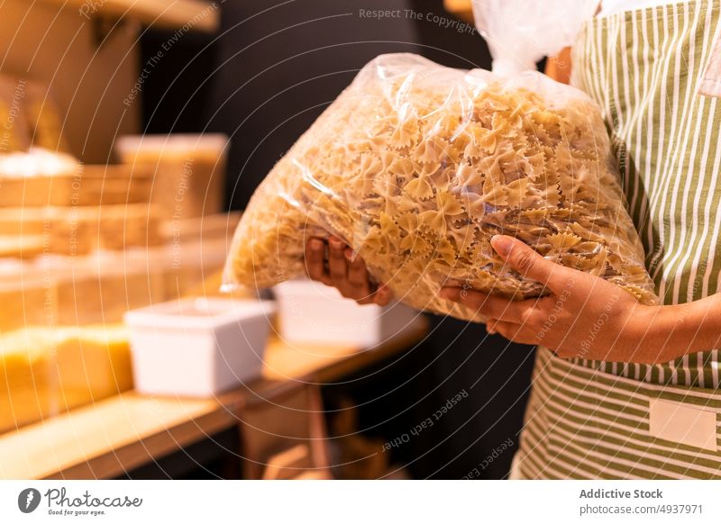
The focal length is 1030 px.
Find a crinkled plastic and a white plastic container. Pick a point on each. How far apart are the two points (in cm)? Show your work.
Crinkled plastic: pixel (445, 187), depth ≈ 95.7 cm
White plastic container: pixel (197, 345), depth ≈ 154.8 cm
Gap in the image plane ≈ 37.9 cm
Depth gap = 154.8 − 95.7 = 59.1 cm
Distance = √(gap in the image plane² + depth gap²) = √(37.9² + 59.1²) = 70.2 cm
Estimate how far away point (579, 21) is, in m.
1.089
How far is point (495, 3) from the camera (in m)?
1.102
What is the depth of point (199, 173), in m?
1.765
